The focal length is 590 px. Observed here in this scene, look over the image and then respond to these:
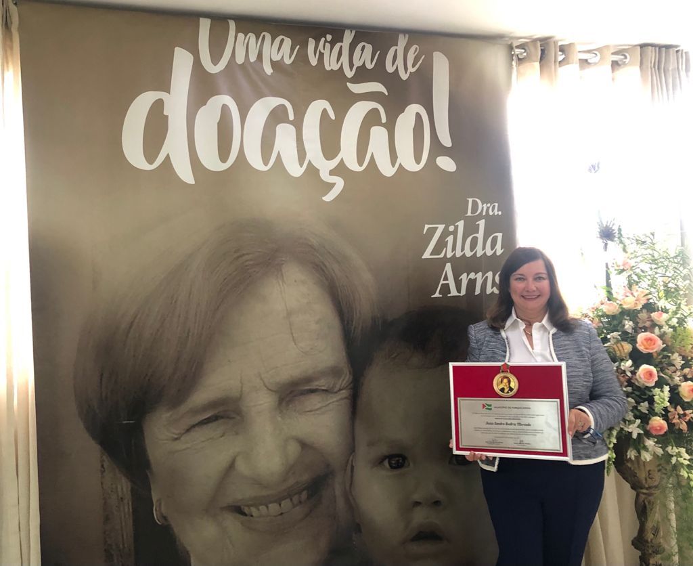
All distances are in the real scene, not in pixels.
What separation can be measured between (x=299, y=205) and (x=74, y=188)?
2.81 feet

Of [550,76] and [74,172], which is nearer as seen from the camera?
[74,172]

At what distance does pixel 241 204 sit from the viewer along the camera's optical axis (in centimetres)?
238

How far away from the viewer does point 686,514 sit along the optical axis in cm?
235

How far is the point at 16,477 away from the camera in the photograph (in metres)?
2.15

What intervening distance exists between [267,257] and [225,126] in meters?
0.55

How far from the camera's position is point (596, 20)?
259 cm

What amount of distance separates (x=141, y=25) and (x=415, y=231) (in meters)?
1.38

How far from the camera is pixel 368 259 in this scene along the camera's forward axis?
2.49 metres

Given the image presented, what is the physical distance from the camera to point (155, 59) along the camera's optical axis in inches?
91.4

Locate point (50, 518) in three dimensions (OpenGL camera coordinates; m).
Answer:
(-1.09, -0.87, -2.17)

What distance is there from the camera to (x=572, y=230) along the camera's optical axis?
8.90 ft

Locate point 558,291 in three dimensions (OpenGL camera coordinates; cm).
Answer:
(75, -3, -210)

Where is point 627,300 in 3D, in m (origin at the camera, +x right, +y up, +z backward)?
(1.07, -0.07, -2.24)

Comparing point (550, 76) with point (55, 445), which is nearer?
point (55, 445)

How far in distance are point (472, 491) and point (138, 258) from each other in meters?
1.69

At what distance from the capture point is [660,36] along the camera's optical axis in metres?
2.77

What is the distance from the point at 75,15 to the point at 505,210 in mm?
1930

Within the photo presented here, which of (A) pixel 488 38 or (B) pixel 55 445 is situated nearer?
(B) pixel 55 445

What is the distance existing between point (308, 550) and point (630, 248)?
186cm

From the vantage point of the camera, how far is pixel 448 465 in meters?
2.52
